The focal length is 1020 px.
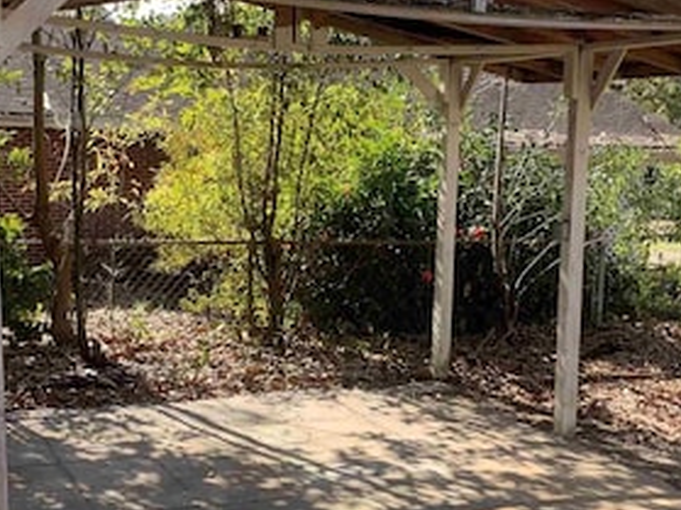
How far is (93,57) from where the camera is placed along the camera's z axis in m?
6.49

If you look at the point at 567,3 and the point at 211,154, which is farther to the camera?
the point at 211,154

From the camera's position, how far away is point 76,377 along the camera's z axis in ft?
25.8

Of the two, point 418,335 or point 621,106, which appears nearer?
point 418,335

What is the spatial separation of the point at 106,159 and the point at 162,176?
0.61m

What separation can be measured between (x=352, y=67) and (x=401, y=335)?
280 cm

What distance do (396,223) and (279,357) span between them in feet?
5.94

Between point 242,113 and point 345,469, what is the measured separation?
14.2 feet

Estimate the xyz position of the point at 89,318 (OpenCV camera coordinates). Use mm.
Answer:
(-2409, 613, 9859)

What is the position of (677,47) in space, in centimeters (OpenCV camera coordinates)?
(202, -124, 616)

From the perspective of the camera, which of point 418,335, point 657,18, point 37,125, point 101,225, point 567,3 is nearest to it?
point 657,18

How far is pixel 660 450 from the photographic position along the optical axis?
6277mm

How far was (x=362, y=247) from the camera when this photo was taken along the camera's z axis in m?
9.57

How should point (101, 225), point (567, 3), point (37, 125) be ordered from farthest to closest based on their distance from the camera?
point (101, 225)
point (37, 125)
point (567, 3)

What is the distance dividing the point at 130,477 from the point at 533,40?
150 inches

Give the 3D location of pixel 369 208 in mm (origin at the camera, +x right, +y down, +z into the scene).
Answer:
(279, -434, 9688)

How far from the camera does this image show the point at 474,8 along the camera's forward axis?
4.15m

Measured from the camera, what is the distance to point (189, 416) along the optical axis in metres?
7.00

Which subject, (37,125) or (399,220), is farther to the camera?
(399,220)

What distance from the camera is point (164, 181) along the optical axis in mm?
9731

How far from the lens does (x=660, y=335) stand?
969 cm

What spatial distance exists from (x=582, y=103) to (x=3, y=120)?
273 inches

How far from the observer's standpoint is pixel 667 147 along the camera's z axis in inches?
536
